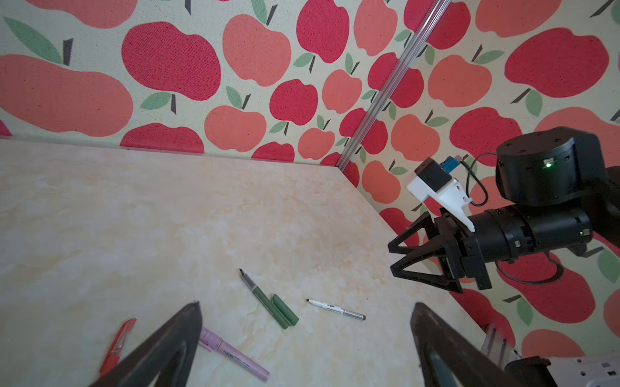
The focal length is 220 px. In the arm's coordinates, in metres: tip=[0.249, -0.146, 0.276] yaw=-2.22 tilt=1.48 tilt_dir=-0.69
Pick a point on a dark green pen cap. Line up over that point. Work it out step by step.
Dark green pen cap: pixel (276, 300)
Going straight down, the gripper lands: below the image
Offset right in the image ≈ 0.073 m
Offset up in the image ≈ 0.168 m
Image right, in the arm's axes = (cos(yaw), sin(yaw)) = (cos(-2.22), sin(-2.22)) = (-0.605, -0.797)
Image up, in the arm's axes = (-sin(yaw), cos(yaw)) = (0.797, -0.605)
Move = offset right × image right + offset up × image up = 0.073 × (-0.605, -0.797) + 0.168 × (0.797, -0.605) = (0.090, -0.160) m
Target = tip + move = (0.249, -0.146) + (0.090, -0.160) = (0.339, -0.306) m
Length of the move = √(0.090² + (-0.160)²) = 0.184 m
Already lined up (within 0.02 m)? 0.184 ≥ 0.02, so no
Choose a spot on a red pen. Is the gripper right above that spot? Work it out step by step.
Red pen: pixel (113, 356)
Going straight down, the gripper lands: below the image
Offset right in the image ≈ -0.110 m
Offset up in the image ≈ 0.060 m
Image right, in the arm's axes = (cos(yaw), sin(yaw)) = (cos(-2.22), sin(-2.22)) = (-0.605, -0.797)
Image up, in the arm's axes = (-sin(yaw), cos(yaw)) = (0.797, -0.605)
Move = offset right × image right + offset up × image up = -0.110 × (-0.605, -0.797) + 0.060 × (0.797, -0.605) = (0.114, 0.051) m
Target = tip + move = (0.249, -0.146) + (0.114, 0.051) = (0.363, -0.095) m
Length of the move = √(0.114² + 0.051²) = 0.125 m
Lined up (within 0.02 m)? 0.125 ≥ 0.02, so no
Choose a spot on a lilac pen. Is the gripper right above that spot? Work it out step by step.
Lilac pen: pixel (211, 342)
Going straight down, the gripper lands: below the image
Offset right in the image ≈ -0.012 m
Offset up in the image ≈ 0.092 m
Image right, in the arm's axes = (cos(yaw), sin(yaw)) = (cos(-2.22), sin(-2.22)) = (-0.605, -0.797)
Image up, in the arm's axes = (-sin(yaw), cos(yaw)) = (0.797, -0.605)
Move = offset right × image right + offset up × image up = -0.012 × (-0.605, -0.797) + 0.092 × (0.797, -0.605) = (0.081, -0.046) m
Target = tip + move = (0.249, -0.146) + (0.081, -0.046) = (0.330, -0.192) m
Length of the move = √(0.081² + (-0.046)²) = 0.093 m
Lined up (within 0.02 m)? 0.093 ≥ 0.02, so no
